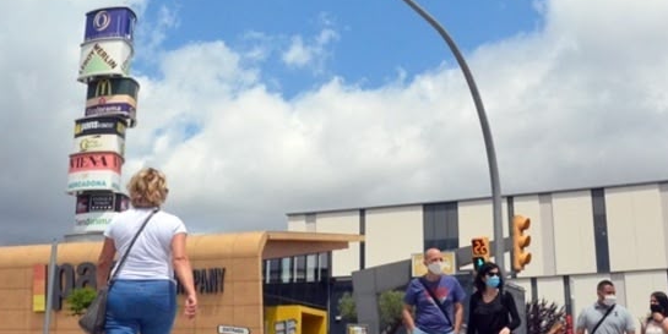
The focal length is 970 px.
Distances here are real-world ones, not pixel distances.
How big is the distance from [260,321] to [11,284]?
1412 centimetres

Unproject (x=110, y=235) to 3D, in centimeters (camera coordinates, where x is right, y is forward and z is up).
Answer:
(-120, 512, -37)

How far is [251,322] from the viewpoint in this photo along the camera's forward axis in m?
45.7

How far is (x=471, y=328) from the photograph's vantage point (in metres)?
9.41

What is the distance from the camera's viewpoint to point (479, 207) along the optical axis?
7446 cm

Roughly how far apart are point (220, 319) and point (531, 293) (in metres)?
33.1

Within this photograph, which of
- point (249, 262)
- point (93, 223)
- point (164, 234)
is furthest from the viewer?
point (93, 223)

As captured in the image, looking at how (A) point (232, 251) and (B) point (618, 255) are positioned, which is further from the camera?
(B) point (618, 255)

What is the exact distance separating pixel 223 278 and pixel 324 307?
20.5m

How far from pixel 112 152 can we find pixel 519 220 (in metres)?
44.2

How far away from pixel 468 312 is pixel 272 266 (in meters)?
60.7

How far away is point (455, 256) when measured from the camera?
50.1 feet

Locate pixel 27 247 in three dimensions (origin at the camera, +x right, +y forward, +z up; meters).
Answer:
(-16.35, 50.61, -4.36)

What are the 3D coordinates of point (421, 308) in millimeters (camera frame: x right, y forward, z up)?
(768, 8885, -1271)

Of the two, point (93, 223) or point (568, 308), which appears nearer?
point (93, 223)

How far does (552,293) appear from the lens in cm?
7236

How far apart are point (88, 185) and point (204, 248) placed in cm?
1341

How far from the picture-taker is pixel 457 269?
15.8 metres

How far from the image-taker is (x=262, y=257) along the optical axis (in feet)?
156

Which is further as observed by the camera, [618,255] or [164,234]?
[618,255]

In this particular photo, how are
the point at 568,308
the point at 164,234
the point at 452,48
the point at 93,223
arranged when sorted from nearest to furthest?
the point at 164,234 < the point at 452,48 < the point at 93,223 < the point at 568,308

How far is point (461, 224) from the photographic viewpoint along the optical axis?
7424 cm

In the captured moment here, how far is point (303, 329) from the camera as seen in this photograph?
162ft
